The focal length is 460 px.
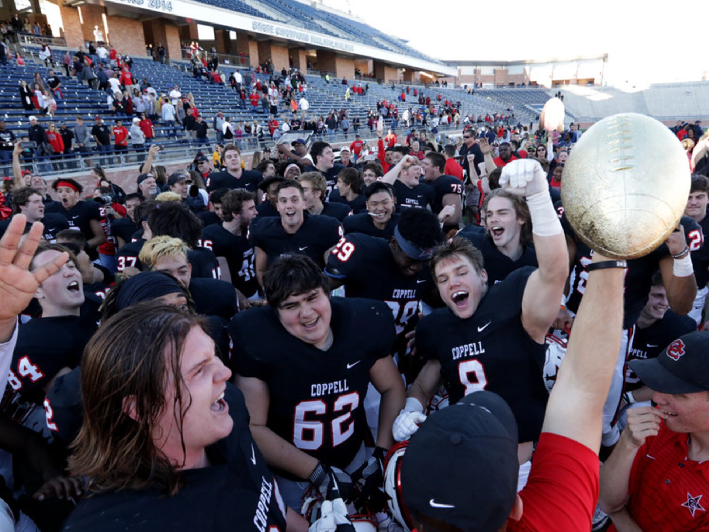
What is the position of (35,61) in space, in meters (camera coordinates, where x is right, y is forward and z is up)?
(-13.62, 19.30, 8.70)

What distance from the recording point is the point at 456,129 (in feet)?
103

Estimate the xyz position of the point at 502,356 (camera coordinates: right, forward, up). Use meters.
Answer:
(0.80, 2.48, -0.49)

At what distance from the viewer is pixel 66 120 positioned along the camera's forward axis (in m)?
15.4

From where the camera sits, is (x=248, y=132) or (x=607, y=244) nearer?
(x=607, y=244)

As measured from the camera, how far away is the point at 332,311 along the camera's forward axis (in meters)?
2.68

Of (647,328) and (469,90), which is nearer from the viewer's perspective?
(647,328)

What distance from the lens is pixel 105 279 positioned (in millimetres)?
5221

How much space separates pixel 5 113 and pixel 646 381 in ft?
60.1

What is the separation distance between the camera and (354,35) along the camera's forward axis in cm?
4706

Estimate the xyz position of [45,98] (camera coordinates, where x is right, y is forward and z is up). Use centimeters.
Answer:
(-1033, 1509, 558)

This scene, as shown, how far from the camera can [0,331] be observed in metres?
1.31

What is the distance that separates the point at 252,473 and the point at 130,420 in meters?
0.49

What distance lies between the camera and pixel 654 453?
2.05 m

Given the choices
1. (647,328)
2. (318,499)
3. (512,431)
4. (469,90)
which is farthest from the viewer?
(469,90)

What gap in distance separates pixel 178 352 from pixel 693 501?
2.08 m

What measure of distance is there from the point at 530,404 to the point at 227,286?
2.26 metres

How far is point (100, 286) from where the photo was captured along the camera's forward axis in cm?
437

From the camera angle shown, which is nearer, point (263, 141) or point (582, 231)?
point (582, 231)

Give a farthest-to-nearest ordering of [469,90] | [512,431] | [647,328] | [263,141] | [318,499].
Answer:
1. [469,90]
2. [263,141]
3. [647,328]
4. [318,499]
5. [512,431]

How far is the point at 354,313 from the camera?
2.69 metres

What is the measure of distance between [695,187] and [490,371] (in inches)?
129

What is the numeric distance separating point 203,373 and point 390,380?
1546mm
